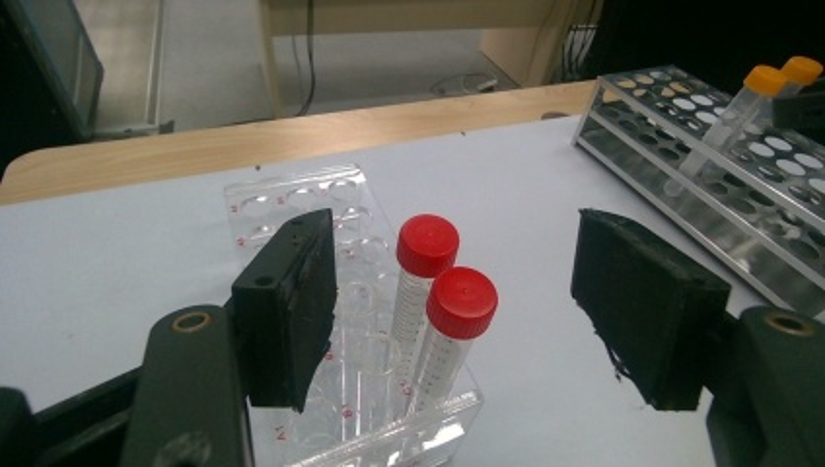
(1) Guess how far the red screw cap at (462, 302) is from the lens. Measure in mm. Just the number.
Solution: 127
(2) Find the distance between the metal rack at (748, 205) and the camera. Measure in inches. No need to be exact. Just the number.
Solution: 12
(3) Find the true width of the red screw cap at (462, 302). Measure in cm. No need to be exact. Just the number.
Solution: 2
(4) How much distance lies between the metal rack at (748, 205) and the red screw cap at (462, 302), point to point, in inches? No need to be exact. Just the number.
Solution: 11
